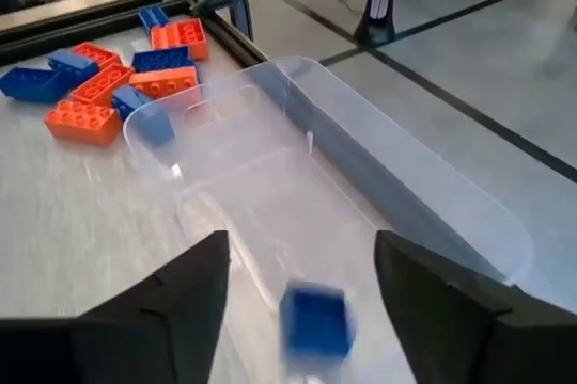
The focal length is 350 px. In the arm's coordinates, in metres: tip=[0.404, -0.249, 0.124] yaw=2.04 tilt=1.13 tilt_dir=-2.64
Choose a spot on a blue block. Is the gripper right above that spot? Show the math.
Blue block: pixel (313, 319)
Going straight down, the gripper lands at: (296, 371)
Offset right in the picture ≈ 0.010 m
Offset up in the picture ≈ 0.016 m
Picture right, in the arm's axes = (cos(yaw), sin(yaw)) = (cos(2.04), sin(2.04)) = (-0.452, 0.892)
Picture up, in the arm's axes = (-sin(yaw), cos(yaw)) = (-0.892, -0.452)
Move = offset right * picture right + offset up * picture up = 0.010 * (-0.452, 0.892) + 0.016 * (-0.892, -0.452) = (-0.019, 0.002) m
Goal = tip + move = (0.404, -0.249) + (-0.019, 0.002) = (0.385, -0.247) m
Distance to move = sqrt((-0.019)^2 + 0.002^2) = 0.019 m
Lined up (within 0.02 m)? 0.019 < 0.02, so yes
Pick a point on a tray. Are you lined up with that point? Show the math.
Tray: pixel (405, 192)
Going straight down, the gripper lands at: (296, 371)
Offset right in the picture ≈ 0.079 m
Offset up in the picture ≈ 0.100 m
Picture right, in the arm's axes = (cos(yaw), sin(yaw)) = (cos(2.04), sin(2.04)) = (-0.452, 0.892)
Picture up, in the arm's axes = (-sin(yaw), cos(yaw)) = (-0.892, -0.452)
Move = offset right * picture right + offset up * picture up = 0.079 * (-0.452, 0.892) + 0.100 * (-0.892, -0.452) = (-0.125, 0.025) m
Goal = tip + move = (0.404, -0.249) + (-0.125, 0.025) = (0.279, -0.224) m
Distance to move = sqrt((-0.125)^2 + 0.025^2) = 0.127 m
Lined up (within 0.02 m)? 0.127 >= 0.02, so no
